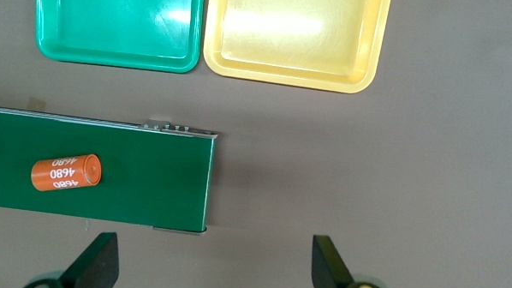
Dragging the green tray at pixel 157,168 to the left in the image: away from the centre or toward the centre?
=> Away from the centre
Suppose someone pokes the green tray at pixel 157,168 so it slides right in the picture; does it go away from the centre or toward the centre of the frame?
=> Toward the centre
